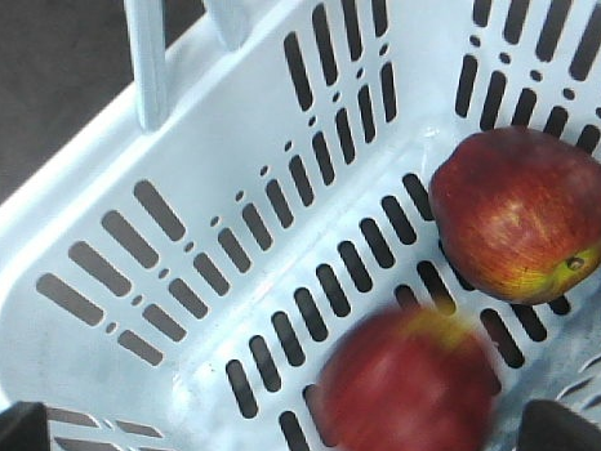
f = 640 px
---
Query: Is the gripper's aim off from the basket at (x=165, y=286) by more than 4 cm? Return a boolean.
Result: true
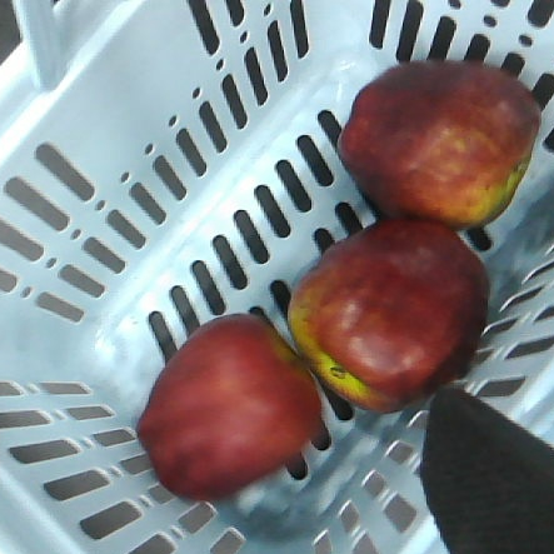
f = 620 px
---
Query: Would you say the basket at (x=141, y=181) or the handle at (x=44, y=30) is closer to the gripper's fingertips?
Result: the handle
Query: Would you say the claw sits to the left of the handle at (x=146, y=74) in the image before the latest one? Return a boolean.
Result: false
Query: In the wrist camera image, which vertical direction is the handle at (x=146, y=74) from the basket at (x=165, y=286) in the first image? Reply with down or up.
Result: up
